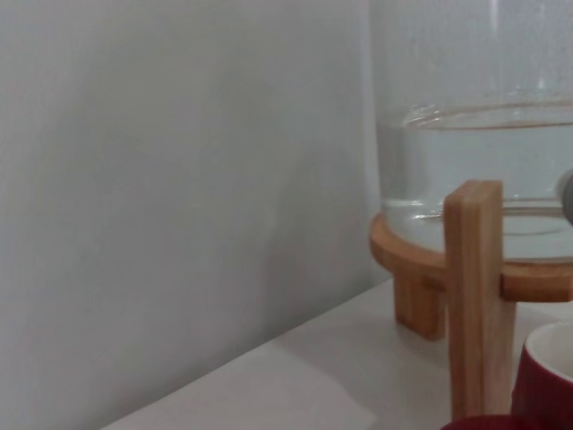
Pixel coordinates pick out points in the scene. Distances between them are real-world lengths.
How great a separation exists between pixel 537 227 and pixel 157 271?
0.707 feet

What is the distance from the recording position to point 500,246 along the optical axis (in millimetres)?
230

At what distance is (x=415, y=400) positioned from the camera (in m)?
0.316

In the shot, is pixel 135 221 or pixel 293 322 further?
pixel 293 322

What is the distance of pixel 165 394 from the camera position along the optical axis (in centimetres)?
36.0

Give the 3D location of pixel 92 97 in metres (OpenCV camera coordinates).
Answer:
(-0.100, -0.064, 0.293)

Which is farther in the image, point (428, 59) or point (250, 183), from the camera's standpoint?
point (250, 183)

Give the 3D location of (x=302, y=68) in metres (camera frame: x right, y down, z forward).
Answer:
(0.015, -0.104, 0.383)

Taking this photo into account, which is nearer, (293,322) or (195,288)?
(195,288)

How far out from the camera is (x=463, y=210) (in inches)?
8.05

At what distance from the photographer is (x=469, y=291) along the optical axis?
8.39 inches

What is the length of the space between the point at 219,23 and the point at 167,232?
0.132 m

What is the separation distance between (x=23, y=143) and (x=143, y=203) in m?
0.074

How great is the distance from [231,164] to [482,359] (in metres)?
0.203

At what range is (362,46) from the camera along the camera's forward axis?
1.369 ft

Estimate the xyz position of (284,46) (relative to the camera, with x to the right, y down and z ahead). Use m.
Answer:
(0.003, -0.115, 0.369)

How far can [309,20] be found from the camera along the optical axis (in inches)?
14.87

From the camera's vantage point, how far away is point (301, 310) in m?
0.430

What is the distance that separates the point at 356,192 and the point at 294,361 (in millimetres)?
151

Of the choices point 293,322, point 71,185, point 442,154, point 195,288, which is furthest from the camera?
point 293,322

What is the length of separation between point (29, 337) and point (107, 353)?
4.8 cm

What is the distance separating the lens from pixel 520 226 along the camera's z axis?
24.1 cm

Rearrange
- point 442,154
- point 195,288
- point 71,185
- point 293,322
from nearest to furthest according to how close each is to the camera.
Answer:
1. point 442,154
2. point 71,185
3. point 195,288
4. point 293,322
